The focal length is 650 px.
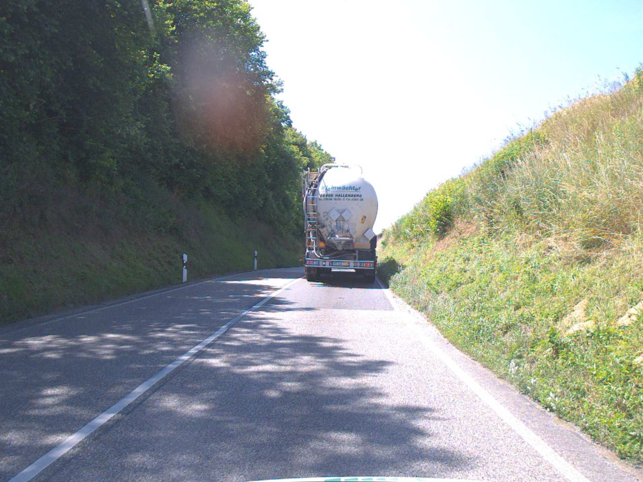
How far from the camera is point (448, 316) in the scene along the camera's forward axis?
1052 centimetres

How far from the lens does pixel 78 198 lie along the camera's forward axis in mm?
19974

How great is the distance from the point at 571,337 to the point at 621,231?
8.35 ft

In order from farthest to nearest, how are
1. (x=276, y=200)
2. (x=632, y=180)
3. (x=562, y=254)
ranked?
(x=276, y=200)
(x=562, y=254)
(x=632, y=180)

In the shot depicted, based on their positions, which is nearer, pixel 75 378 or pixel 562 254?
pixel 75 378

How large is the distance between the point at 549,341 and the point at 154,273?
1600 centimetres

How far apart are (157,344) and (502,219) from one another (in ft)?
24.7

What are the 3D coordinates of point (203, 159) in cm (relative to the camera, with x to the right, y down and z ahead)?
(-577, -380, 3200)

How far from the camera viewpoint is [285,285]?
68.0 feet

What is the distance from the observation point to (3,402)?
236 inches

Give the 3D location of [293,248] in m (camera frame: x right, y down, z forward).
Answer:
(-2.89, 0.73, 67.13)

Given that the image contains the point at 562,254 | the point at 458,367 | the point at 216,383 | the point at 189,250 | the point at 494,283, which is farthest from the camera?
the point at 189,250

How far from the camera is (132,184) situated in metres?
24.1

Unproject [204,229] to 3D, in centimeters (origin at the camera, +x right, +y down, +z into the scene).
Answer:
(-588, -57, 3295)

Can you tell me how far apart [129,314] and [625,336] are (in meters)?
9.09

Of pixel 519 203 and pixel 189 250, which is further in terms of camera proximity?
pixel 189 250

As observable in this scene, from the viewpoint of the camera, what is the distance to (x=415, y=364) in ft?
25.3

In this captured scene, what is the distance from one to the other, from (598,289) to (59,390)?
247 inches

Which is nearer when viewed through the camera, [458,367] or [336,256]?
[458,367]

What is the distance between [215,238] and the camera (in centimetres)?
3428

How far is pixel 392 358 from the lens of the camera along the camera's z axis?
8.13 meters

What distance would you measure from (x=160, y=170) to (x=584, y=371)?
24.5 meters

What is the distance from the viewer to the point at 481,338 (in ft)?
28.9
